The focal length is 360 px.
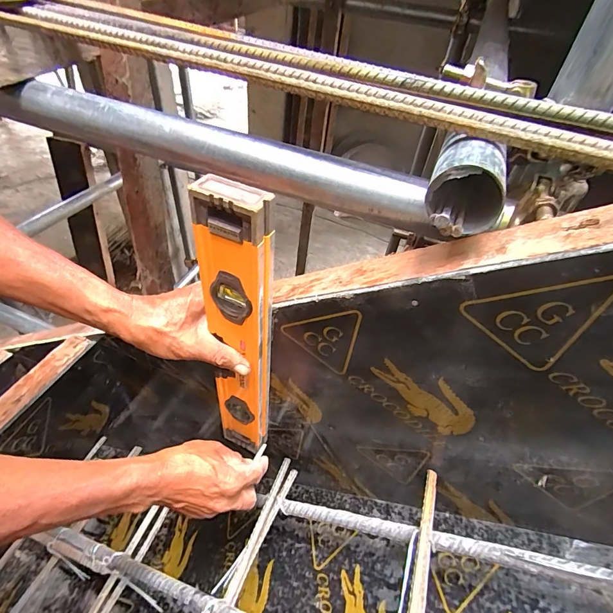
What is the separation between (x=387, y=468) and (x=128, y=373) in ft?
1.44

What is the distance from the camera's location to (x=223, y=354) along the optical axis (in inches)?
14.27

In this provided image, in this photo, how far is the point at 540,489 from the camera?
35.0 centimetres

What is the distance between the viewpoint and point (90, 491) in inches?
12.86

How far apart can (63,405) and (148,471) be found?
0.28 meters

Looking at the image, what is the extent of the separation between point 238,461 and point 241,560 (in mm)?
117

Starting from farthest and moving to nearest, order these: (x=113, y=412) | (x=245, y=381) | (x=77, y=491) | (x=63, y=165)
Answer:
(x=63, y=165), (x=113, y=412), (x=245, y=381), (x=77, y=491)

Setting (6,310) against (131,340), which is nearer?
(131,340)

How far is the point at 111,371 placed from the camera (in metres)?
0.61

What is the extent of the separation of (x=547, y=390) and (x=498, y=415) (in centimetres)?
5.2

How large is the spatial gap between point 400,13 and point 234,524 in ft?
4.30

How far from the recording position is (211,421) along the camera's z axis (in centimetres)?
58.6

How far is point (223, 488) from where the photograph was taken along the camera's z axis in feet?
1.29

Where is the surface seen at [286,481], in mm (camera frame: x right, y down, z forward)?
(-29, 249, 511)

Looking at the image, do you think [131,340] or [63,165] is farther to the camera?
[63,165]

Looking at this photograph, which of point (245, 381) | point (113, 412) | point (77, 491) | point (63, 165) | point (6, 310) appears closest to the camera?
point (77, 491)

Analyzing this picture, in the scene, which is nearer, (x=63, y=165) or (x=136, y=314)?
(x=136, y=314)

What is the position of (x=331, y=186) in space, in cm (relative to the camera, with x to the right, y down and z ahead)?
(2.3, -10.7, 32.0)

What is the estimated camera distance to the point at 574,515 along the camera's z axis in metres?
0.35

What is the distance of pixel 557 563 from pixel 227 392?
361 mm

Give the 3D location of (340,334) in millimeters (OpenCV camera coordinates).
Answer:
(31, 26, 328)

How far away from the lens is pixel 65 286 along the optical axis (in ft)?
1.04

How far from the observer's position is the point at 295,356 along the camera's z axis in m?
0.38
